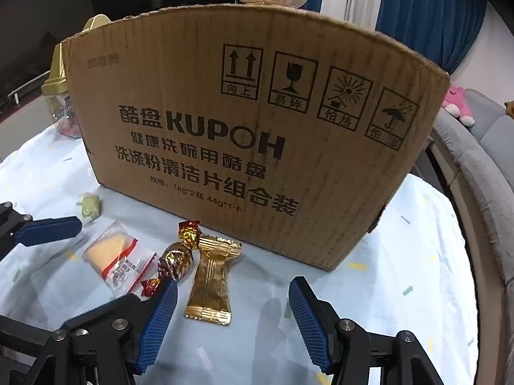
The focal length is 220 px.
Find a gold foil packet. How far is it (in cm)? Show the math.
Position in the image: (208, 303)
Opposite edges: (206, 321), (223, 238)
Span in the image = sqrt((223 - 206)**2 + (321 - 238)**2) = 85 px
Physical span ~ 5.5 cm
Distance from the camera = focal length * physical span / span in the image = 220 * 5.5 / 85 = 14.2 cm
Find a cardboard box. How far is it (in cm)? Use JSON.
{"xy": [277, 126], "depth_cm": 9.0}
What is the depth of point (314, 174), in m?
0.10
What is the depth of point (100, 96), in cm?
11.1
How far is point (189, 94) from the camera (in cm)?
9.3
